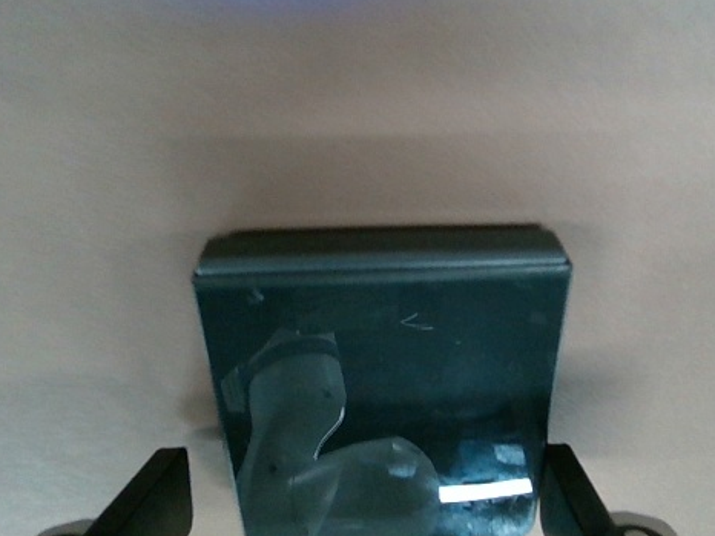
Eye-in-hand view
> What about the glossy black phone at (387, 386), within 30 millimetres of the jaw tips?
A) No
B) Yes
A
